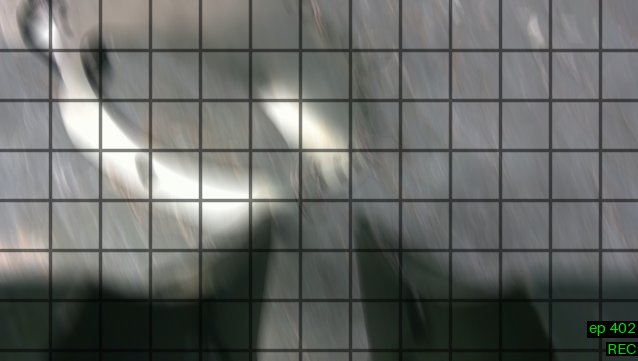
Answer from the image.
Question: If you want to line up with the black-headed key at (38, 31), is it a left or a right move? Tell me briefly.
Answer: Compared with the jaws, the black-headed key at (38, 31) is off to the left.

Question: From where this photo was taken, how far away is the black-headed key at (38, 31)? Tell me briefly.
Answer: Along the camera's viewing axis, the black-headed key at (38, 31) is 15.9 cm out.

